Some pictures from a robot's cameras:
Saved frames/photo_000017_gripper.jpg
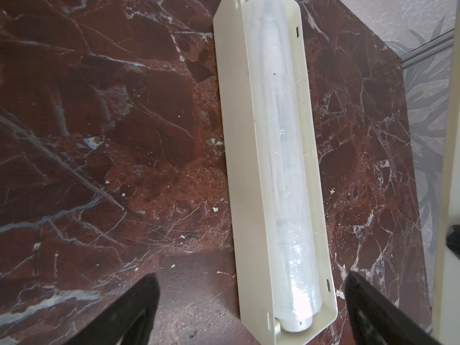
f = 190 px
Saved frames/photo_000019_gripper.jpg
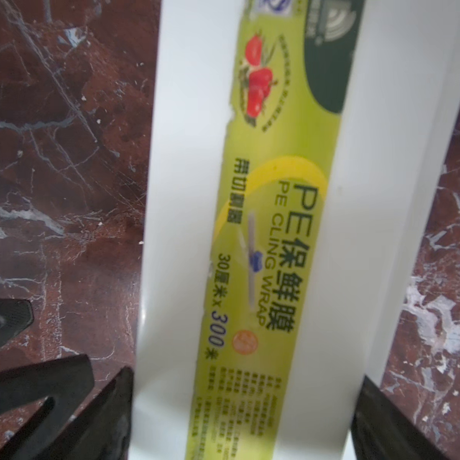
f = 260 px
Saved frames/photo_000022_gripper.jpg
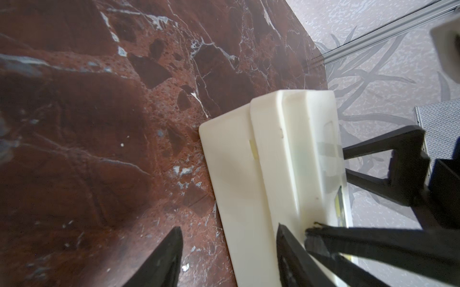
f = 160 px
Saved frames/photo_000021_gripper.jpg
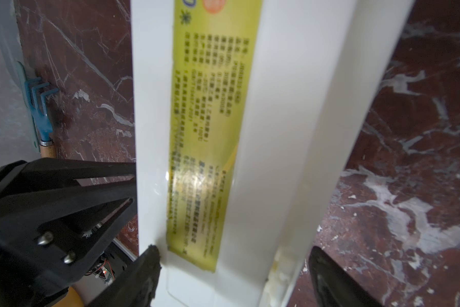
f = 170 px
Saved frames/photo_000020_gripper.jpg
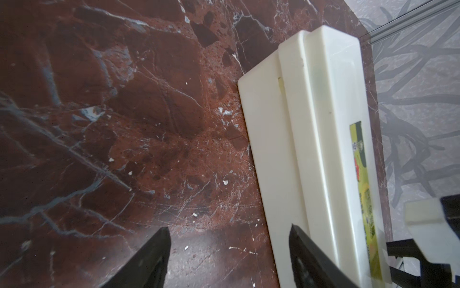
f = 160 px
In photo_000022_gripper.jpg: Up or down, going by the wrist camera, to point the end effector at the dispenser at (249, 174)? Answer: Up.
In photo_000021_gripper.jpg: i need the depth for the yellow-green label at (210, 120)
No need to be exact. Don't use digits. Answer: Six centimetres.
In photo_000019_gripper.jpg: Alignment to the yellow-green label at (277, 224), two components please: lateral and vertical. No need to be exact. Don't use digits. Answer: Right by one centimetre; up by six centimetres.
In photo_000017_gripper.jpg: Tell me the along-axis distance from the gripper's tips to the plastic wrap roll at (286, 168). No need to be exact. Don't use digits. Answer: Ten centimetres.
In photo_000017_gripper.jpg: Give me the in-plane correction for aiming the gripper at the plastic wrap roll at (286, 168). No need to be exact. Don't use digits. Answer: Right by three centimetres; up by one centimetre.
